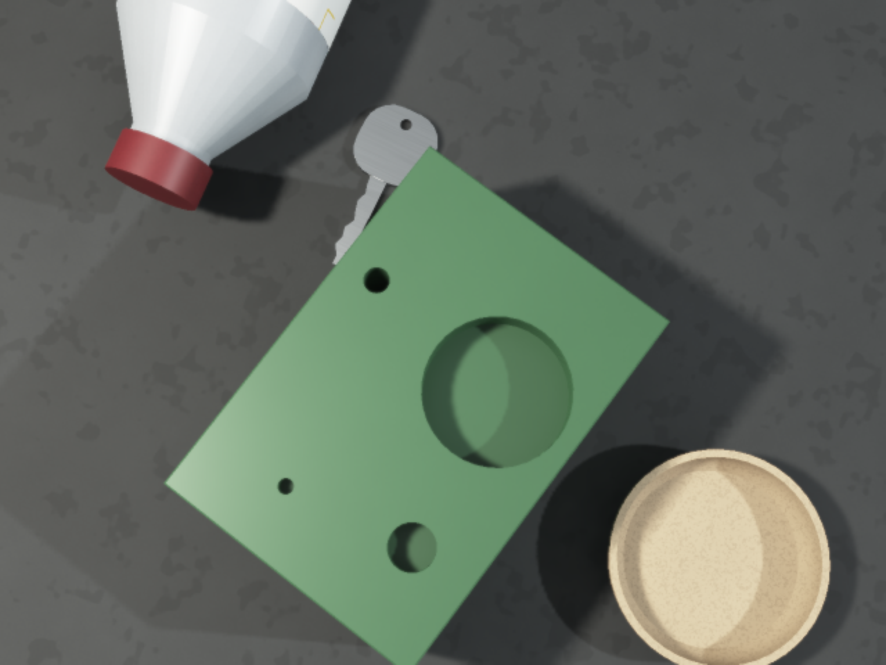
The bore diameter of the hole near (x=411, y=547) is 1.4 centimeters.
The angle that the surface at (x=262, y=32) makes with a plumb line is 53°.
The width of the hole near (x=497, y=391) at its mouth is 4.2 centimeters.
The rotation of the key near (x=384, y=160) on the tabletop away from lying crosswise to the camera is 64°.
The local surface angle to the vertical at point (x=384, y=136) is 90°.
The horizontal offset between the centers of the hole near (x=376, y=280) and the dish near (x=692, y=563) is 13.0 centimeters.
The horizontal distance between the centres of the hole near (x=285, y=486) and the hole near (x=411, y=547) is 3.8 centimeters.
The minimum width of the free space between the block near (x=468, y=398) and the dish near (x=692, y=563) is 2.4 centimeters.
